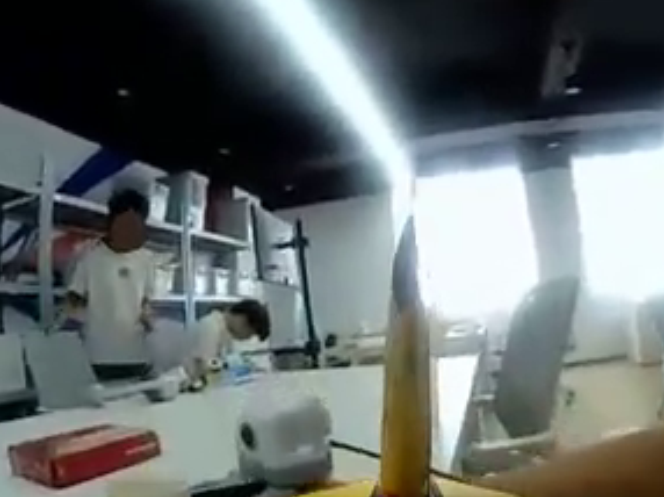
> Can you tell me which is farther away, the coffee pouch near (405, 395) or the red box near (82, 454)?
A. the red box B. the coffee pouch
A.
> What's the depth to the point at (565, 335)?
A. 0.96 m B. 0.48 m
A.
> What's the z-distance of the point at (372, 133) from the camera?
A. 4.44 m B. 2.31 m C. 8.52 m
A.
> Estimate depth: the point at (628, 337).
A. 2.08 m B. 4.40 m C. 6.41 m D. 3.02 m
B.
> What's the depth to the point at (546, 54)?
A. 3.23 m B. 1.71 m C. 11.55 m D. 6.11 m
A.
